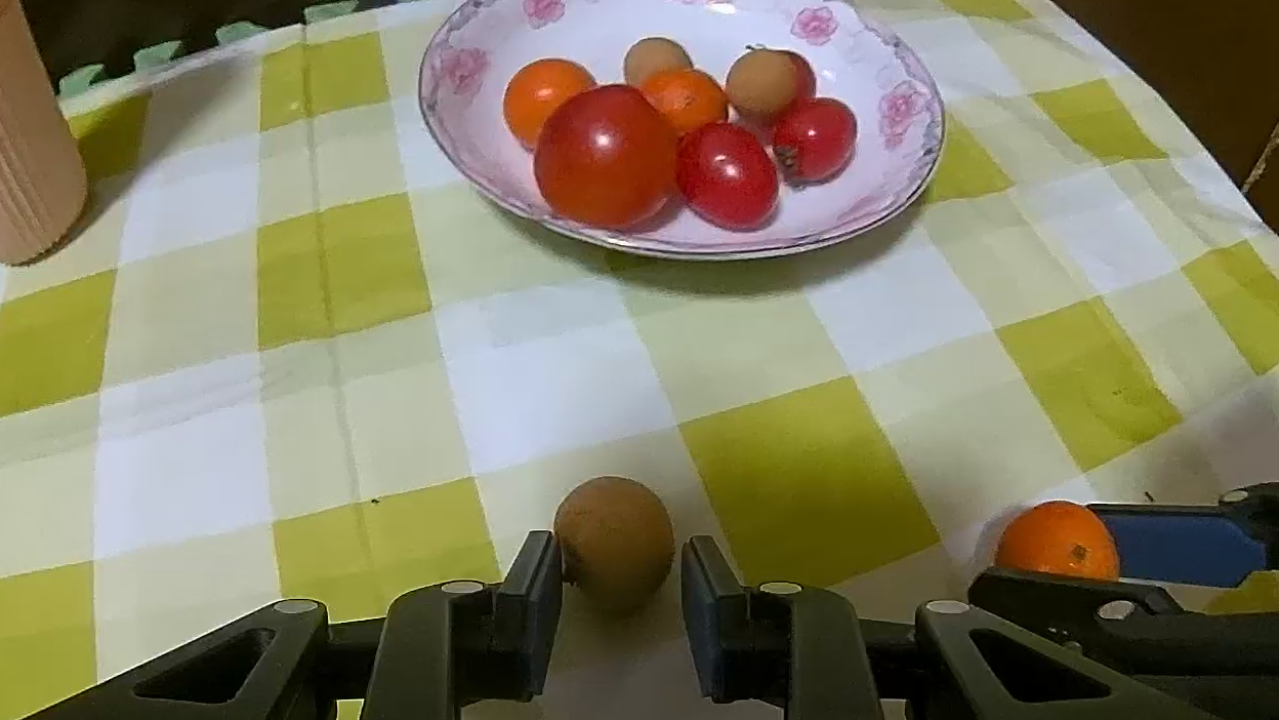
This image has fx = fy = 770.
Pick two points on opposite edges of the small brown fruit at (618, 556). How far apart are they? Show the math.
Actual size ≈ 3.0 cm
Edge pixels: (601, 477), (631, 614)
Size in pixels = √((631 - 601)² + (614 - 477)²) = 140 px
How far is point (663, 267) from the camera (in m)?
0.232
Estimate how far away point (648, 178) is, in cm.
21.0
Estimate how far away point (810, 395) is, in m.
0.210
